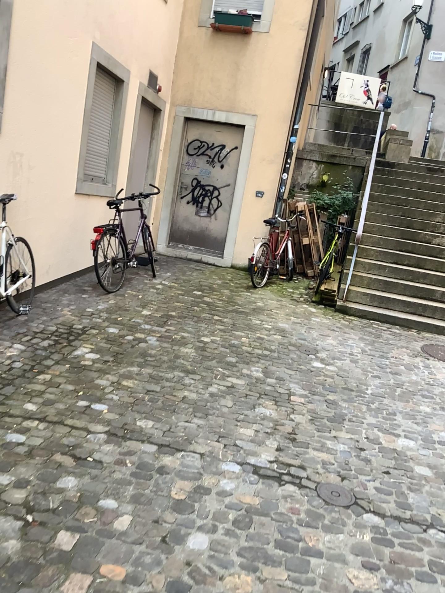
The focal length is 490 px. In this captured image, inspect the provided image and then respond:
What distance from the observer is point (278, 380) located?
383 cm

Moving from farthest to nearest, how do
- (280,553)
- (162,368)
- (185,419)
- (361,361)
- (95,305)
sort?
(95,305) > (361,361) > (162,368) > (185,419) > (280,553)

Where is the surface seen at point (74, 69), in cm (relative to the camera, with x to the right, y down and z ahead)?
(-143, -213, 477)

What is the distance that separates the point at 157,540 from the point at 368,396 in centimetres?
220

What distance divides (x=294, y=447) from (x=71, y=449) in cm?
124

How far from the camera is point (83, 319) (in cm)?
450

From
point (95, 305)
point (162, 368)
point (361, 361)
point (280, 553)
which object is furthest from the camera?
point (95, 305)

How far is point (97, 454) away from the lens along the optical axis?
2.55 metres

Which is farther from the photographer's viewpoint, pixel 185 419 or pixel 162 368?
pixel 162 368

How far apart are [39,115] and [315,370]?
10.7ft

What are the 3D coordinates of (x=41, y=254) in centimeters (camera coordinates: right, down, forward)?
(-178, -35, 489)

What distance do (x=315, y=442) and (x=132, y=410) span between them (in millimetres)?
1127

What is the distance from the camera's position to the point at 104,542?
6.52 ft

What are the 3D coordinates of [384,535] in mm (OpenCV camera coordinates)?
(735, 1106, 2227)

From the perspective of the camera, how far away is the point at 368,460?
2820 mm

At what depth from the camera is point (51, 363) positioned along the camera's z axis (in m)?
3.53

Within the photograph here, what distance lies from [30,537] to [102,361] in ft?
5.89

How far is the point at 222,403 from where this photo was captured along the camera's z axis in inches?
130

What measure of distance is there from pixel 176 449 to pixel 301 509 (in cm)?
73

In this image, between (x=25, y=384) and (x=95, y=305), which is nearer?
(x=25, y=384)

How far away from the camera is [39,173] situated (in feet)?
14.9

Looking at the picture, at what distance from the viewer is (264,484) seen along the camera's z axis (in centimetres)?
247
